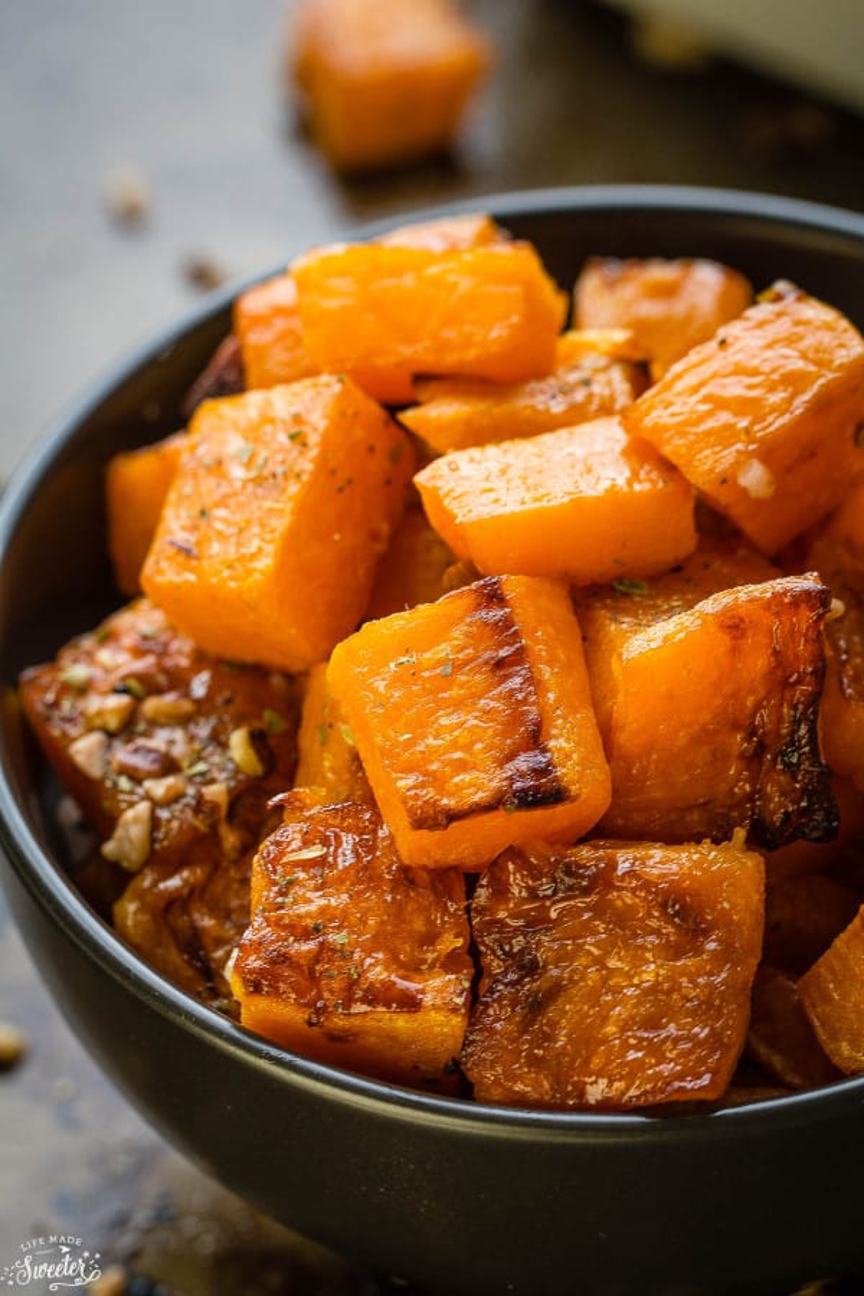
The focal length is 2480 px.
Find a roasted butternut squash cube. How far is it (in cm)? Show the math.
Position in the image: (612, 974)
Edge pixels: (462, 1057), (762, 890)
Span in the image = sqrt((762 - 462)**2 + (1057 - 890)**2) = 343 px
Real span ~ 2.7 cm
Depth = focal length * real span / span in the image = 2480 * 2.7 / 343 = 19.5 cm
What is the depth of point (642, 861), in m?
0.197
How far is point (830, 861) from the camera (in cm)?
21.8
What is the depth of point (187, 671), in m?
0.231
